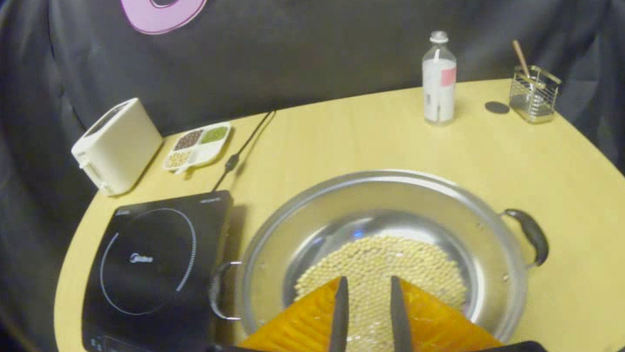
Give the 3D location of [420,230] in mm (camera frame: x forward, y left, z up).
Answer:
(303, -125, -74)

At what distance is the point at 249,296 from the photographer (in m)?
0.246

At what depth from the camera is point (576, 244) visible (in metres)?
0.225

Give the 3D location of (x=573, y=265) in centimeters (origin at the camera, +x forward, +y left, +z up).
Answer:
(20.7, -30.6, -13.3)

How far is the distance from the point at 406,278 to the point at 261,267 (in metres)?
0.157

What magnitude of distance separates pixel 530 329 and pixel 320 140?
1.570 feet

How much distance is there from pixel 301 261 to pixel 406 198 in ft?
0.492

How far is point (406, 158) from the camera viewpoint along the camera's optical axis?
43.1 cm

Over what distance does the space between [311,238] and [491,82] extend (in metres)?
0.613

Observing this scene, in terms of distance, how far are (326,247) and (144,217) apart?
11.72 inches

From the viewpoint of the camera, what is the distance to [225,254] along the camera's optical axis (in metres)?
0.369

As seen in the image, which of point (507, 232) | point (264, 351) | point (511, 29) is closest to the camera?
point (264, 351)

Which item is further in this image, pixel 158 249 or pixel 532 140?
pixel 532 140

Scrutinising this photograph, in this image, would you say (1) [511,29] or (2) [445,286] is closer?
(2) [445,286]

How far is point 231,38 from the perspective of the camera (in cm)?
51.5

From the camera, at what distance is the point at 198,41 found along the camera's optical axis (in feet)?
1.648

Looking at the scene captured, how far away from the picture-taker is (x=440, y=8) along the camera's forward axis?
16.93 inches

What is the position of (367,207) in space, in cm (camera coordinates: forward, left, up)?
(32.4, -6.4, -4.3)

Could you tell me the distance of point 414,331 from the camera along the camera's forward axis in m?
0.085

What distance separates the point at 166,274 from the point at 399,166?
15.10 inches

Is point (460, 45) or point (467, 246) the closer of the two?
point (467, 246)

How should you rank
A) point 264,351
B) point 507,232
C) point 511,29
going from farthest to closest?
point 511,29 > point 507,232 > point 264,351

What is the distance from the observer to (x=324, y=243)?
327 mm
